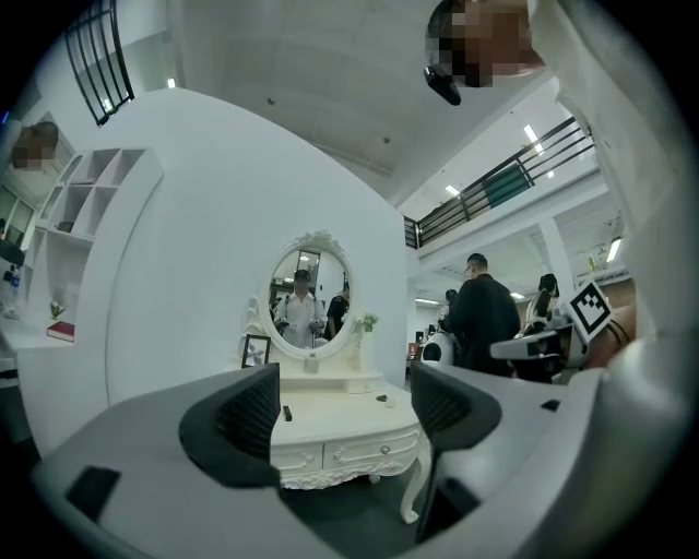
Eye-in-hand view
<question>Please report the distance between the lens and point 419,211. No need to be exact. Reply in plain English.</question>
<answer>Point 419,211 is at a depth of 5.4 metres.</answer>
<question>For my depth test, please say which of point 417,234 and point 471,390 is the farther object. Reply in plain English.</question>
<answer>Out of point 417,234 and point 471,390, the one further from the camera is point 417,234.</answer>
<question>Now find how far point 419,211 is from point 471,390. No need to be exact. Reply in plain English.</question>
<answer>Going straight from point 471,390 to point 419,211 covers 6.4 metres.</answer>
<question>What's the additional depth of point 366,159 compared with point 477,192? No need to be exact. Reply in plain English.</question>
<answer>In this image, point 366,159 is behind point 477,192 by roughly 1.9 metres.</answer>
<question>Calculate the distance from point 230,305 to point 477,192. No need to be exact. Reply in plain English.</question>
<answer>A straight line from point 230,305 to point 477,192 would be 4.3 metres long.</answer>
